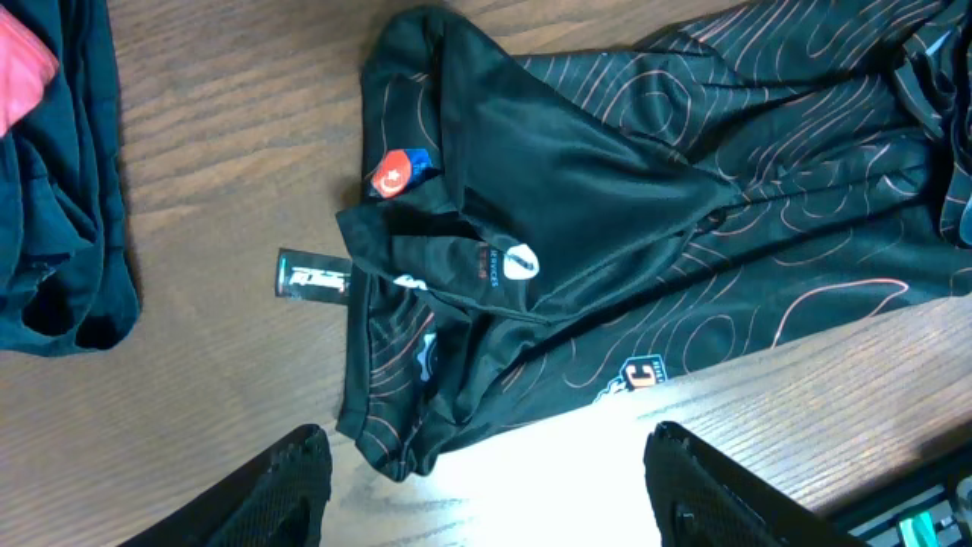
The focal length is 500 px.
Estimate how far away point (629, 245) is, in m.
0.299
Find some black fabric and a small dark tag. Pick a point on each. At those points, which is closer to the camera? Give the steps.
Black fabric: pixel (69, 303), depth ≈ 27.3 cm
Small dark tag: pixel (312, 274), depth ≈ 31.3 cm
Depths: 27.3 < 31.3
Answer: black fabric
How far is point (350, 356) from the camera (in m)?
0.319
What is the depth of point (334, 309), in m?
0.317
